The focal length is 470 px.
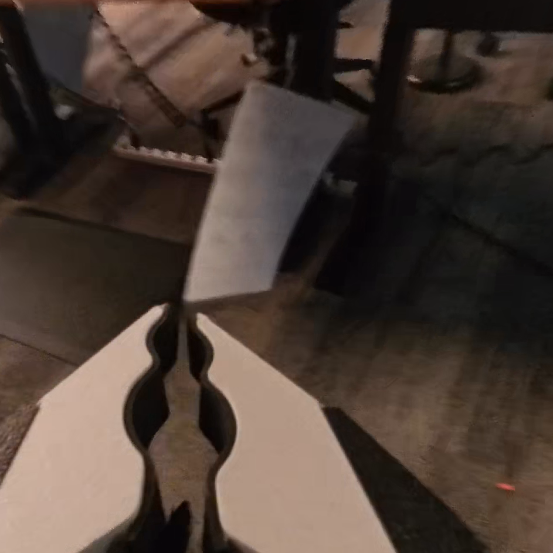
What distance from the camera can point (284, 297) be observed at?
4.216 feet

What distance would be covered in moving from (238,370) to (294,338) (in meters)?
1.09

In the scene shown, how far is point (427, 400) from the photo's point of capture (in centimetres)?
106.1

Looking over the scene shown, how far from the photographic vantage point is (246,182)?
1004mm

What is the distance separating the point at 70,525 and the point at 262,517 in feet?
0.10

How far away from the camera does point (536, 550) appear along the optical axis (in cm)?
84.5

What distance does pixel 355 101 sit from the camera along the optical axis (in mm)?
1715

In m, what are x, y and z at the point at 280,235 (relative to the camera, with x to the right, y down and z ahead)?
(-0.005, -0.085, 1.174)

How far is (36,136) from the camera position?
190.7cm

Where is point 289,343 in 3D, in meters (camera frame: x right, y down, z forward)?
(0.023, 0.171, 1.173)

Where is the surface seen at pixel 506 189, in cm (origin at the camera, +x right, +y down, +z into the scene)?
(61.7, -21.9, 156.8)

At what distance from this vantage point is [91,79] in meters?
2.36

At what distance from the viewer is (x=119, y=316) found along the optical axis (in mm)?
1237

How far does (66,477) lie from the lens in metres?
0.07
